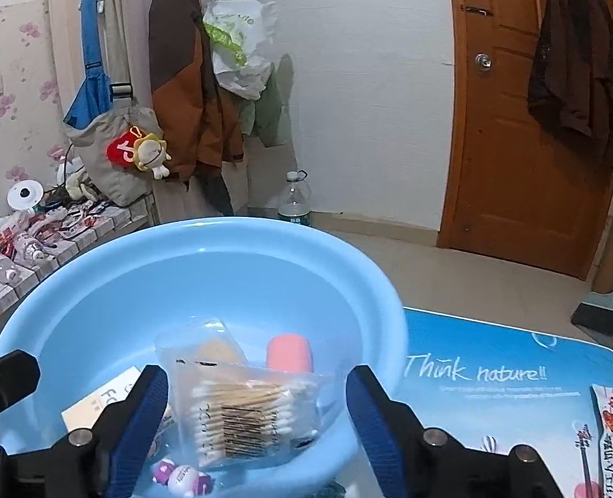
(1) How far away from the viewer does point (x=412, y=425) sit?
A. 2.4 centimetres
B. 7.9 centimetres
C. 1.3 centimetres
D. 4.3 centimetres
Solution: B. 7.9 centimetres
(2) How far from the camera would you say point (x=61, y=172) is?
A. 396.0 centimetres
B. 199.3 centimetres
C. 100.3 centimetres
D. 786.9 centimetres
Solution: C. 100.3 centimetres
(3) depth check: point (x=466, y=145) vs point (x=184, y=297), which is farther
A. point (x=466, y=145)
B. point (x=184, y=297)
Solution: A. point (x=466, y=145)
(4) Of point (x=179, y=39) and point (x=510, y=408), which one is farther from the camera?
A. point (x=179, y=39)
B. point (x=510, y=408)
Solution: A. point (x=179, y=39)
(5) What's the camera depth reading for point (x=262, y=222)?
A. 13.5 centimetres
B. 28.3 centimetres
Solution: B. 28.3 centimetres
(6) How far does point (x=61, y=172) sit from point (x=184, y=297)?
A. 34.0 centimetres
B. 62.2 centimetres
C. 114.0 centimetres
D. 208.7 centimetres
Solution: C. 114.0 centimetres
